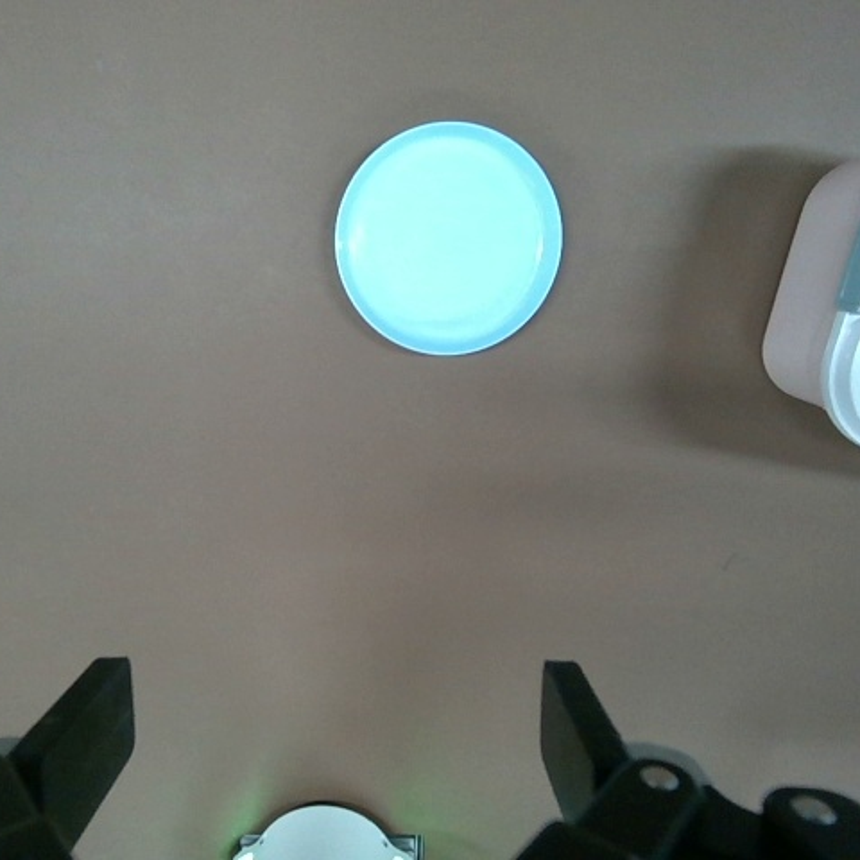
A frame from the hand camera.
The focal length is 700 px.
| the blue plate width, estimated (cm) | 18.6 |
